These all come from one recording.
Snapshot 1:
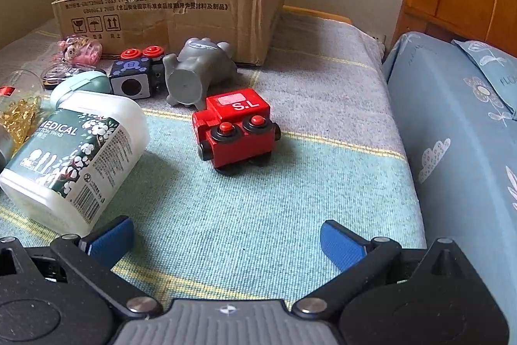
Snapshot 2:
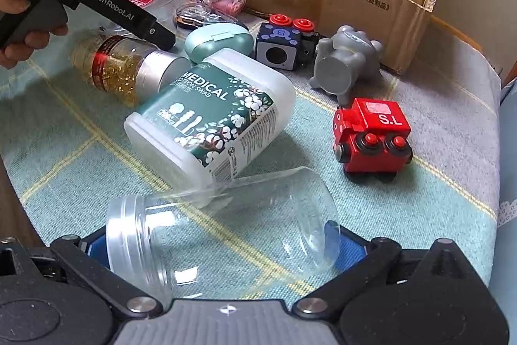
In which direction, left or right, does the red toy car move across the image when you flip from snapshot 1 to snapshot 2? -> right
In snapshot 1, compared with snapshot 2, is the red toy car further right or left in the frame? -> left
